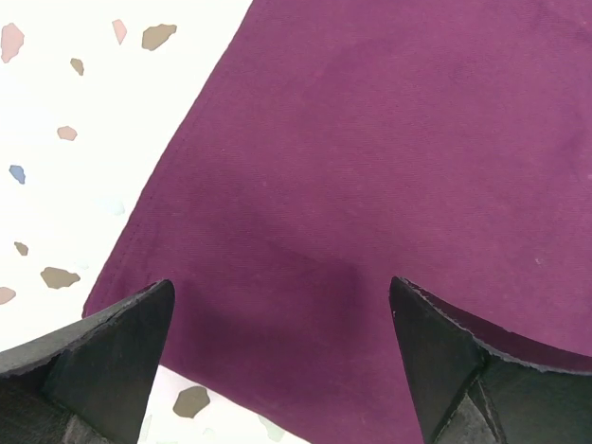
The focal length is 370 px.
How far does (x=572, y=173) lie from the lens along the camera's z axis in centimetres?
19.2

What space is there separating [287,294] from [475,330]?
0.109 m

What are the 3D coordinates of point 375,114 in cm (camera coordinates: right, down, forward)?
(4.1, -5.6, 19.2)

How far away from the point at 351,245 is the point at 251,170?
64mm

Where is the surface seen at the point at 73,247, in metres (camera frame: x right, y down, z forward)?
(-0.112, 0.013, 0.186)

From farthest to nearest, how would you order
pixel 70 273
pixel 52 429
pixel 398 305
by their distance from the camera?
pixel 70 273 → pixel 398 305 → pixel 52 429

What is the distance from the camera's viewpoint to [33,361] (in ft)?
0.247

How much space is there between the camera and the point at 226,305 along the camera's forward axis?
0.609 ft

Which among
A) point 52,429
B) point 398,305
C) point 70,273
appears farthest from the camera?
point 70,273

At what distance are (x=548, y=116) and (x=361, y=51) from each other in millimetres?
106

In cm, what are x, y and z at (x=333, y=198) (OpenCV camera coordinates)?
(1.9, -1.2, 18.9)

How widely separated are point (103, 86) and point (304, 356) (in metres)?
0.172

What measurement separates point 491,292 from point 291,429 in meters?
0.124

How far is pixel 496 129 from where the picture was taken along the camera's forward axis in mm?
192

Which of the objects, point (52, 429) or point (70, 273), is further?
point (70, 273)

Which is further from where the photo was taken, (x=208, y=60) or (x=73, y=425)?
(x=208, y=60)

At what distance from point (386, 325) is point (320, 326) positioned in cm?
3.4

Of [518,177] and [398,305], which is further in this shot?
[518,177]

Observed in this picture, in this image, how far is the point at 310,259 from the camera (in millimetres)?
187

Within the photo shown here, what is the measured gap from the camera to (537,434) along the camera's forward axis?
0.199 ft

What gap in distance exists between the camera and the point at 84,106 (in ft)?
0.624

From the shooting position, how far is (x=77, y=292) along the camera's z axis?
0.185m

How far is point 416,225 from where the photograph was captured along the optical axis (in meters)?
0.189
